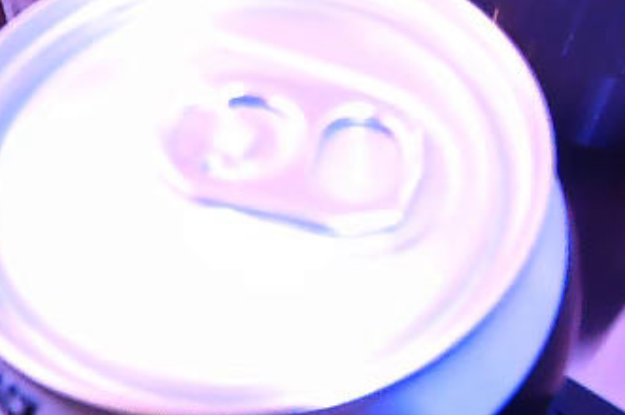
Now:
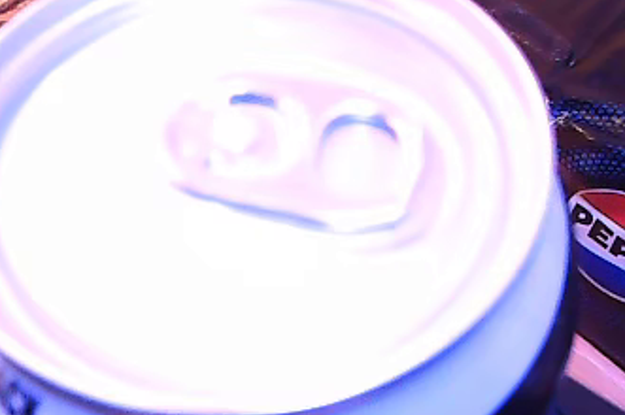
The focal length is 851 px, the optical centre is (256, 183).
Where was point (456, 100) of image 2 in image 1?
moved
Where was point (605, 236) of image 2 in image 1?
hidden
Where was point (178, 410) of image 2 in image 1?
moved
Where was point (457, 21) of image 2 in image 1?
moved
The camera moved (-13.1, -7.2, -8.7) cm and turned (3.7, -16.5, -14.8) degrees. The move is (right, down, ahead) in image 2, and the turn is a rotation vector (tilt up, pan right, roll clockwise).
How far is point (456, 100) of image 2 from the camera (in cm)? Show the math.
Same point in image 1: it moved, so can't triangulate
Depth by eye ≈ 9.1 cm
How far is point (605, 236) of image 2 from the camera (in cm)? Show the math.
Same point in image 1: hidden, so can't triangulate
Depth by eye ≈ 39.8 cm
